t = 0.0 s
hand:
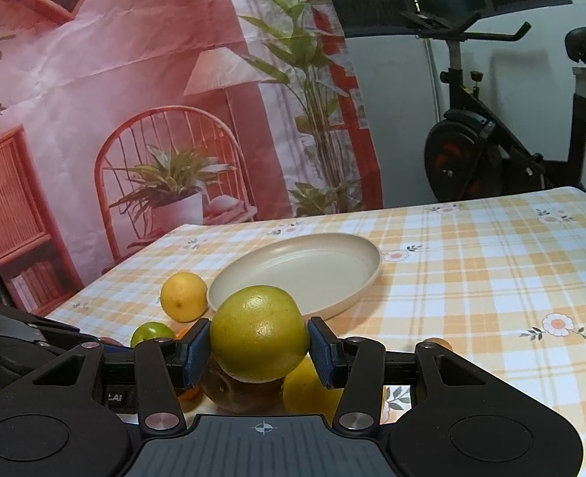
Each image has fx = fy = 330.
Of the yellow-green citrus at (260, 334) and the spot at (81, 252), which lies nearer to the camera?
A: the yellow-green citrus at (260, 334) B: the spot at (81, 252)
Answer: A
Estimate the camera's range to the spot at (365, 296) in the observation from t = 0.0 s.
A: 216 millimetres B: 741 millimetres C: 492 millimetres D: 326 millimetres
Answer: D
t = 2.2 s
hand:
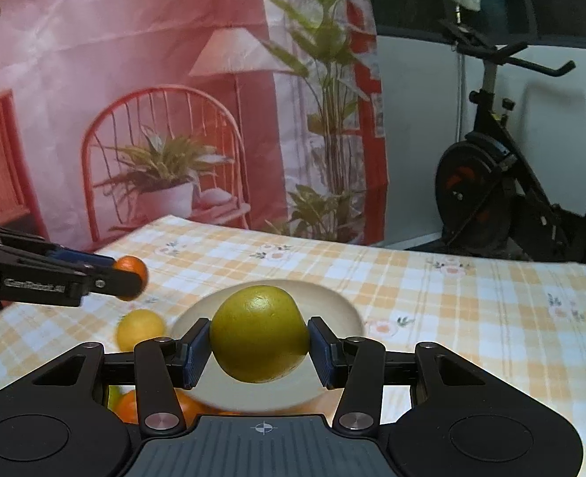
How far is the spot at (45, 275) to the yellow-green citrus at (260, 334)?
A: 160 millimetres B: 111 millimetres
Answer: B
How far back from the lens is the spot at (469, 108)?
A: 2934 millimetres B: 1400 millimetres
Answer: B
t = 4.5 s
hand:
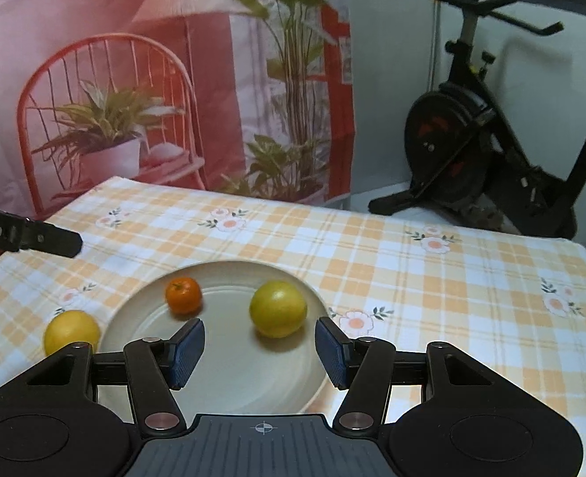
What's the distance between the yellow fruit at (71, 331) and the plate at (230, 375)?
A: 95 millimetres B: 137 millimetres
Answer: B
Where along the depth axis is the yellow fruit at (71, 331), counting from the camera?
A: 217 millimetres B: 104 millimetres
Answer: A
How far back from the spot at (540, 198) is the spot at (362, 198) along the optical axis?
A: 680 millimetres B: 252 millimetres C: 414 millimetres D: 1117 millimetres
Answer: A
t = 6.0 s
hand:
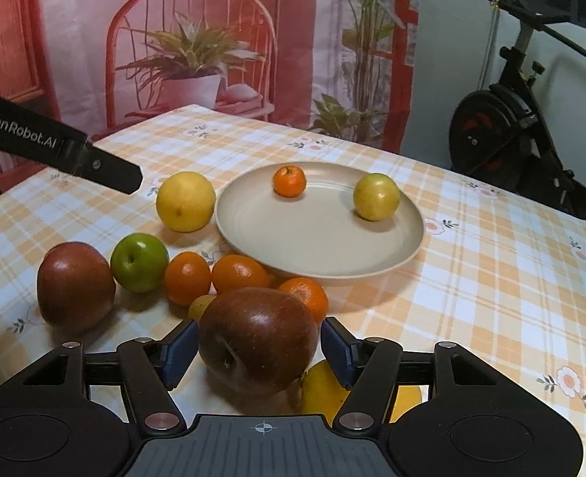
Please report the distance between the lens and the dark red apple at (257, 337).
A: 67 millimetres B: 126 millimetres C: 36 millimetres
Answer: B
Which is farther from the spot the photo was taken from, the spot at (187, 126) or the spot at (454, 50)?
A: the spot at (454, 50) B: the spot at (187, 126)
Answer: A
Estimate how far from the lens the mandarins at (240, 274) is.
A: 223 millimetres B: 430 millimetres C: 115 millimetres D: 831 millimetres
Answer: A
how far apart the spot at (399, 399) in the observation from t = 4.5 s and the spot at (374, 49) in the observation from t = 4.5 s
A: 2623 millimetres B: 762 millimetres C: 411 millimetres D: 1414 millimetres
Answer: D
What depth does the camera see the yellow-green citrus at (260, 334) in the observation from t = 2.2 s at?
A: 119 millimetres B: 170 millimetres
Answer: A
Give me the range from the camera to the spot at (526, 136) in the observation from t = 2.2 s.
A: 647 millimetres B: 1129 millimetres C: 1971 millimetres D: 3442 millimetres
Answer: B
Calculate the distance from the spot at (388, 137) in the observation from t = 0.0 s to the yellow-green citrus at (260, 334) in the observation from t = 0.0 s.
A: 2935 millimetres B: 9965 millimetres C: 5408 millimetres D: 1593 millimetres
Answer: D
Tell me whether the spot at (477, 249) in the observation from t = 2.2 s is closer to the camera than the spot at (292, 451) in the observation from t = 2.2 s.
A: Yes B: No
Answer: B
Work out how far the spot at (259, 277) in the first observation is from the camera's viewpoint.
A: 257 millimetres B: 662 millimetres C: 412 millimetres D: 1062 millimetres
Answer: C
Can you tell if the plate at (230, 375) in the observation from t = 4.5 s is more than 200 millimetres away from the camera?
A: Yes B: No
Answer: A
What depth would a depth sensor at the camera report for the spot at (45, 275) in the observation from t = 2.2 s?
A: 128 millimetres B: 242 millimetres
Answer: A
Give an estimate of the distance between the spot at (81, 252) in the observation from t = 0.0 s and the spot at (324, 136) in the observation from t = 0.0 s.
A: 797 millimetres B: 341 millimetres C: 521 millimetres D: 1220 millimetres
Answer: A
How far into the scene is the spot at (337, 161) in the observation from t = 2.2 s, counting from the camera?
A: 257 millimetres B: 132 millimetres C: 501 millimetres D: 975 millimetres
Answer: D
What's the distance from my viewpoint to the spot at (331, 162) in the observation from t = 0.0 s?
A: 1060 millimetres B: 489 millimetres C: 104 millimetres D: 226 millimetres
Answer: A
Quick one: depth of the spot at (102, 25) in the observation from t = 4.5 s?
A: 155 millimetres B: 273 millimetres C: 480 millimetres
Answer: C
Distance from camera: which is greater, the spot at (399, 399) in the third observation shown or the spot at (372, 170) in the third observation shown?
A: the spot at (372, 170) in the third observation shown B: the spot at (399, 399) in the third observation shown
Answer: A
